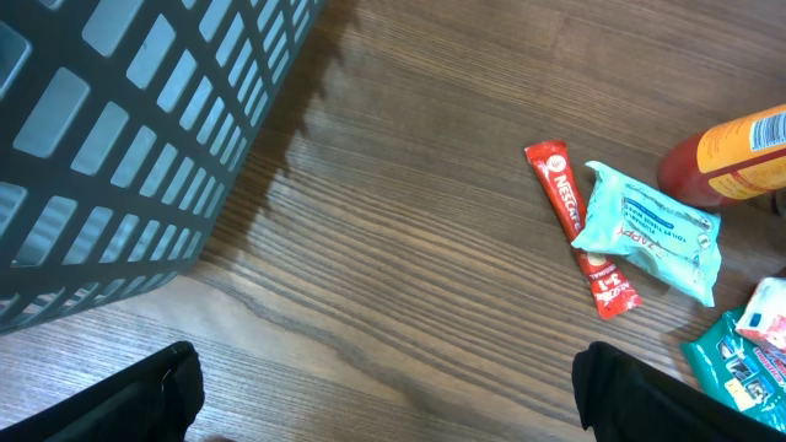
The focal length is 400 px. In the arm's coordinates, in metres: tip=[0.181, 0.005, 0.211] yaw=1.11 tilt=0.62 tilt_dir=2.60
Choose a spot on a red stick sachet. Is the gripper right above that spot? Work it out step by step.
Red stick sachet: pixel (615, 294)
Where the gripper would land: (378, 309)
Error right in the image ≈ 0.189 m
Error up in the image ≈ 0.012 m
Image right, in the arm's axes = (cos(yaw), sin(yaw)) = (cos(1.11), sin(1.11)) = (0.445, 0.896)
Image up, in the arm's axes = (-sin(yaw), cos(yaw)) = (-0.896, 0.445)
Move = error right * image right + error up * image up = 0.189 * (0.445, 0.896) + 0.012 * (-0.896, 0.445) = (0.073, 0.175) m
Target = tip + move = (0.181, 0.005) + (0.073, 0.175) = (0.254, 0.180) m
Length of the move = sqrt(0.073^2 + 0.175^2) = 0.190 m
Lined up (within 0.02 m)? 0.190 >= 0.02, so no
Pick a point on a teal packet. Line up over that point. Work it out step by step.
Teal packet: pixel (642, 226)
Where the gripper would land: (378, 309)
Error right in the image ≈ 0.201 m
Error up in the image ≈ 0.064 m
Image right, in the arm's axes = (cos(yaw), sin(yaw)) = (cos(1.11), sin(1.11)) = (0.445, 0.896)
Image up, in the arm's axes = (-sin(yaw), cos(yaw)) = (-0.896, 0.445)
Move = error right * image right + error up * image up = 0.201 * (0.445, 0.896) + 0.064 * (-0.896, 0.445) = (0.032, 0.209) m
Target = tip + move = (0.181, 0.005) + (0.032, 0.209) = (0.213, 0.214) m
Length of the move = sqrt(0.032^2 + 0.209^2) = 0.211 m
Lined up to begin with (within 0.02 m)? 0.211 >= 0.02, so no
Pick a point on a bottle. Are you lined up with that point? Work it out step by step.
Bottle: pixel (725, 166)
Where the gripper would land: (378, 309)
Error right in the image ≈ 0.247 m
Error up in the image ≈ 0.103 m
Image right, in the arm's axes = (cos(yaw), sin(yaw)) = (cos(1.11), sin(1.11)) = (0.445, 0.896)
Image up, in the arm's axes = (-sin(yaw), cos(yaw)) = (-0.896, 0.445)
Move = error right * image right + error up * image up = 0.247 * (0.445, 0.896) + 0.103 * (-0.896, 0.445) = (0.018, 0.267) m
Target = tip + move = (0.181, 0.005) + (0.018, 0.267) = (0.199, 0.272) m
Length of the move = sqrt(0.018^2 + 0.267^2) = 0.268 m
Lined up (within 0.02 m)? 0.268 >= 0.02, so no
